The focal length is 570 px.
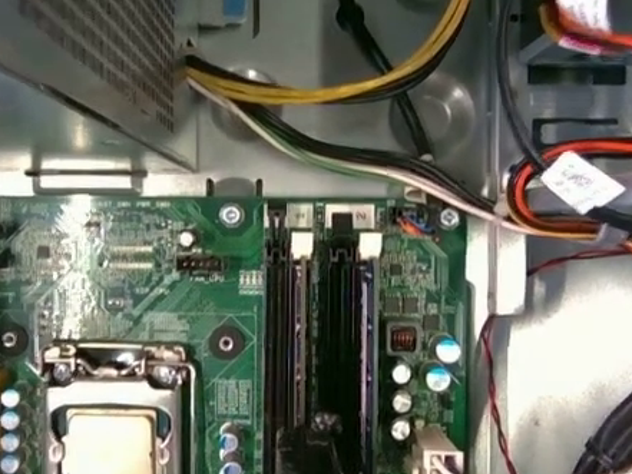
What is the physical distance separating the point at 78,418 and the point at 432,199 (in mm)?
138

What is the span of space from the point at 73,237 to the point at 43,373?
0.154 ft

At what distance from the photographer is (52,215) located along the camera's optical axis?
189 millimetres

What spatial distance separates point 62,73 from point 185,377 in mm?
128

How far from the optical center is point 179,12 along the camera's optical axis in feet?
0.552

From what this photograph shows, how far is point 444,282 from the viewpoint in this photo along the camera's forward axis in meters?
0.195

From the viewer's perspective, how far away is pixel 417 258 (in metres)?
0.194

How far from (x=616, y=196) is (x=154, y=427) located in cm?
15.0

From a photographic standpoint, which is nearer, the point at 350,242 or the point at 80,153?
the point at 80,153

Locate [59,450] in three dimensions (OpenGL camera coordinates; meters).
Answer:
(-0.086, -0.072, -0.184)

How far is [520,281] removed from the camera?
0.201m

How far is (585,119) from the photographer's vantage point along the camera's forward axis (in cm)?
20.0

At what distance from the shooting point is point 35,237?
0.618ft

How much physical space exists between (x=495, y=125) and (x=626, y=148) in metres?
0.063

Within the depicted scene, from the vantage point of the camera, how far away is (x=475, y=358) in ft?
0.660

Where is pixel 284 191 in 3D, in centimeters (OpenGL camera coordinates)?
(-1.1, 1.6, -19.9)

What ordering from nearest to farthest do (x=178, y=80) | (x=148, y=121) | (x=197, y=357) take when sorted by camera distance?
(x=148, y=121)
(x=178, y=80)
(x=197, y=357)

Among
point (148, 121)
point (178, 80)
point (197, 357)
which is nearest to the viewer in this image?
point (148, 121)

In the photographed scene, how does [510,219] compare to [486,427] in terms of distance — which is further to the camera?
[486,427]

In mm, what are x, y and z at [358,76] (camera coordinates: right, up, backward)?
(15, 57, -201)

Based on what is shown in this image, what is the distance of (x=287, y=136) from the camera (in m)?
0.185

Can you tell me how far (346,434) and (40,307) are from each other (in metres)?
0.111

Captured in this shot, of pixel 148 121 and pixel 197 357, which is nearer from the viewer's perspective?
pixel 148 121
